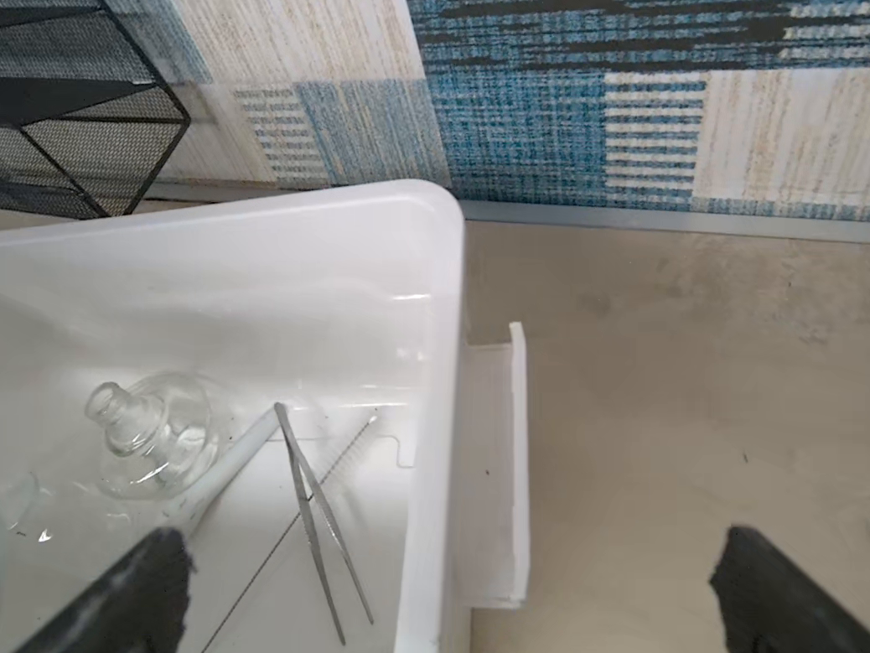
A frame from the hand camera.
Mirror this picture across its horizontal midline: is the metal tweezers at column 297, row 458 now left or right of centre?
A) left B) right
A
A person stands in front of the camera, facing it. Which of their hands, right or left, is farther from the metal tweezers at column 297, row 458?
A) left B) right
A
